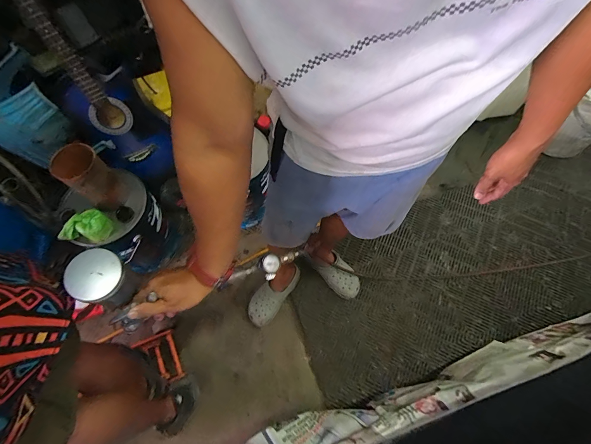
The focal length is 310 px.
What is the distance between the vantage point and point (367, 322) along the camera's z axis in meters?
1.278

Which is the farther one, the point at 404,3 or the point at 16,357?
the point at 16,357

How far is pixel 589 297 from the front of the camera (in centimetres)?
135.4

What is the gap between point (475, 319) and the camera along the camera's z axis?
1247mm

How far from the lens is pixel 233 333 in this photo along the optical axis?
1.240 metres

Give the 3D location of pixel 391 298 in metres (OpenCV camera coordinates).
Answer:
(0.403, 0.324, 1.317)

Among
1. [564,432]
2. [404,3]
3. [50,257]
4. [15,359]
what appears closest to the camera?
[404,3]

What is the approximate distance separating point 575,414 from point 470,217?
89.4 centimetres

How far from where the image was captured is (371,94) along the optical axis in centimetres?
32.9

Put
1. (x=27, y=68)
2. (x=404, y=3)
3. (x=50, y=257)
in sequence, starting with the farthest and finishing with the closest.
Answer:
(x=50, y=257)
(x=27, y=68)
(x=404, y=3)

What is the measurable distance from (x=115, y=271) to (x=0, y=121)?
2.406 ft

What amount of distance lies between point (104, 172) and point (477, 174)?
1522 mm

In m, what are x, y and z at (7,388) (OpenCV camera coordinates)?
(-0.350, 0.203, 0.361)

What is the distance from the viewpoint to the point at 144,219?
102.9 cm

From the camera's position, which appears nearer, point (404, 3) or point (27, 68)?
point (404, 3)

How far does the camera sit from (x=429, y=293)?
1.309 meters

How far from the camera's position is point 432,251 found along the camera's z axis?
138.3 cm

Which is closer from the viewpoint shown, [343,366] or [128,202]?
[128,202]

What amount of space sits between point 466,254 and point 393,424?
2.755 feet

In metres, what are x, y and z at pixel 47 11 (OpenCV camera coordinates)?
(-0.761, -0.643, 0.922)

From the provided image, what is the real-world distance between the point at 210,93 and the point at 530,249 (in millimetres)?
1538

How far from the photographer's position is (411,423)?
792 millimetres

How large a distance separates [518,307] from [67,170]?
1691 millimetres
